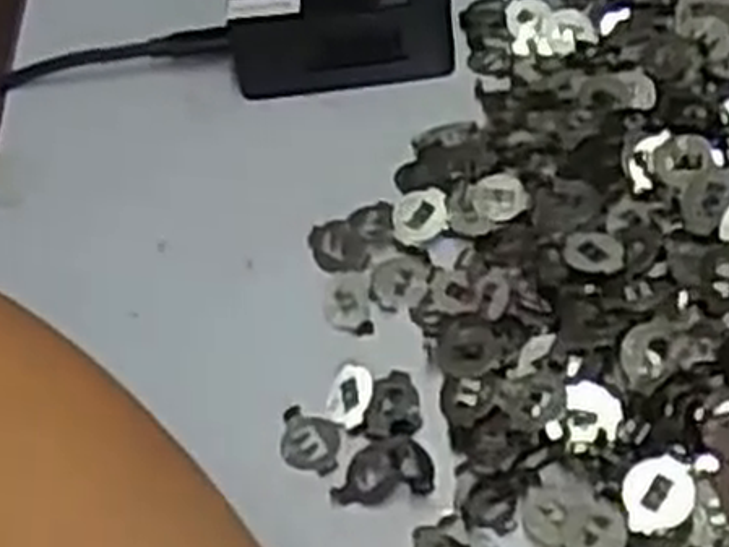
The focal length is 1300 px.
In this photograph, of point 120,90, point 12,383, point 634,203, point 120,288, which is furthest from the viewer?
point 120,90

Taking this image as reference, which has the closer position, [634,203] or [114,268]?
[634,203]

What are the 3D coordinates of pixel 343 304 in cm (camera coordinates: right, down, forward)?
(-0.6, 0.9, 39.2)

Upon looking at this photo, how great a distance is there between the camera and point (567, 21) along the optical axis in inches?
17.78

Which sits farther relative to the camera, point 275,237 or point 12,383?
point 275,237

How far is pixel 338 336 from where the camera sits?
38.7 cm

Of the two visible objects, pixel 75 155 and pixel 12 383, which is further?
pixel 75 155

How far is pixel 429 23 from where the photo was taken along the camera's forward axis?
43.6 cm

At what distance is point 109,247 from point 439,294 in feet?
0.38

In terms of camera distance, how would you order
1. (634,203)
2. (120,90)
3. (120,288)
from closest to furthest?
(634,203), (120,288), (120,90)

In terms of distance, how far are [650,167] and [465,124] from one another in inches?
2.98

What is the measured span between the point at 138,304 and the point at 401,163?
97 millimetres

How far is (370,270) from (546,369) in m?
0.07

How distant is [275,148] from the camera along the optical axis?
44.0 centimetres

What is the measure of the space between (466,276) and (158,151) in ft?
0.41

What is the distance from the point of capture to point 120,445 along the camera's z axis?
11.76 inches

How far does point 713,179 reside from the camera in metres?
0.37

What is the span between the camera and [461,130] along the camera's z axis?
43.1 cm

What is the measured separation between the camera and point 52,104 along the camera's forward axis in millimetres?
471

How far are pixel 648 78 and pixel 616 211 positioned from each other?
0.182 feet

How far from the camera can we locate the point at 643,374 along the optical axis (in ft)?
1.14

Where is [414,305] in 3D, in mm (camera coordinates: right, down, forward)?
(15, 9, 390)

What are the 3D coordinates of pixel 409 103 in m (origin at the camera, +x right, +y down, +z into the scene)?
(0.016, -0.059, 0.449)
